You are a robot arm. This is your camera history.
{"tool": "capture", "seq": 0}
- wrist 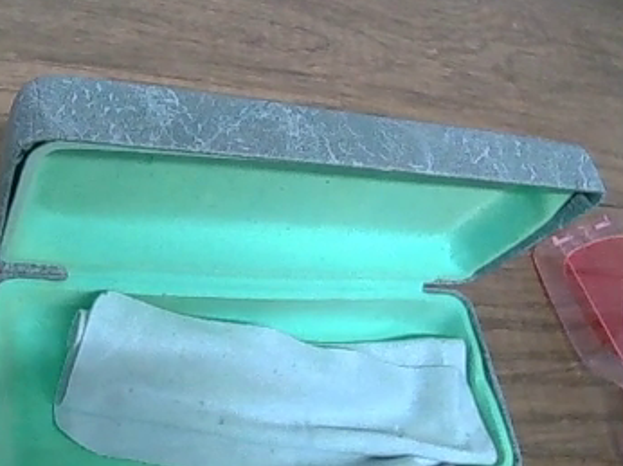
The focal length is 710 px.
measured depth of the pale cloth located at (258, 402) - 20.2 cm
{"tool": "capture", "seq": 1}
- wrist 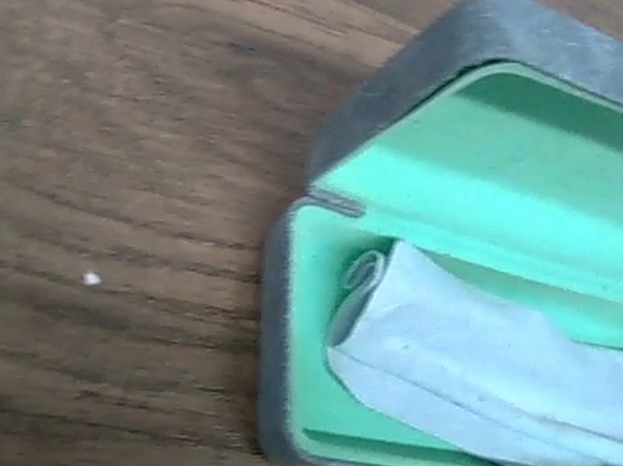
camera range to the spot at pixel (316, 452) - 15.1 cm
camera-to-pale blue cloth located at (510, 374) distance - 19.8 cm
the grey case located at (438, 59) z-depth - 13.5 cm
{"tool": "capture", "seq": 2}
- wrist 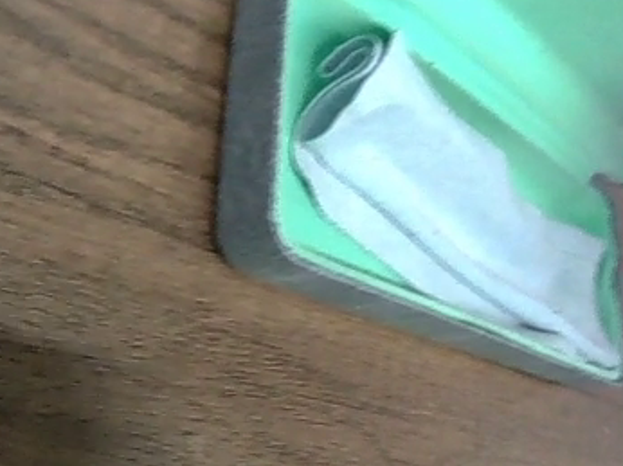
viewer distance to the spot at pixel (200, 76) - 13.6 cm
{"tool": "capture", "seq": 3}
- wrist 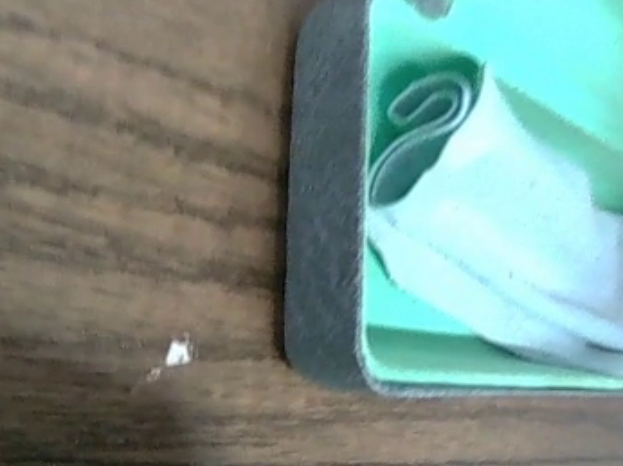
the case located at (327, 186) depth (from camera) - 10.7 cm
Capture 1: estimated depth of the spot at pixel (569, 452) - 20.3 cm
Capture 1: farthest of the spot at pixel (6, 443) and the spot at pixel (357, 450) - The spot at pixel (357, 450)
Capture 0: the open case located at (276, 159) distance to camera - 15.3 cm
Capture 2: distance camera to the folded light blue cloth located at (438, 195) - 17.4 cm
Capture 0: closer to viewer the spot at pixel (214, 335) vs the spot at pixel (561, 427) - The spot at pixel (214, 335)
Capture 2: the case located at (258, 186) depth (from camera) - 12.3 cm
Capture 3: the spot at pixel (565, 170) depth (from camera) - 15.6 cm
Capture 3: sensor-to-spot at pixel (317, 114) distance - 11.1 cm
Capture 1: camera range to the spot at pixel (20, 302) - 14.7 cm
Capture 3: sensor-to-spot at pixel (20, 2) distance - 8.5 cm
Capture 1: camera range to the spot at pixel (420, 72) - 13.9 cm
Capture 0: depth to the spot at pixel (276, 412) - 20.4 cm
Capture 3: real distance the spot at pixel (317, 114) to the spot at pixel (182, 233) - 2.9 cm
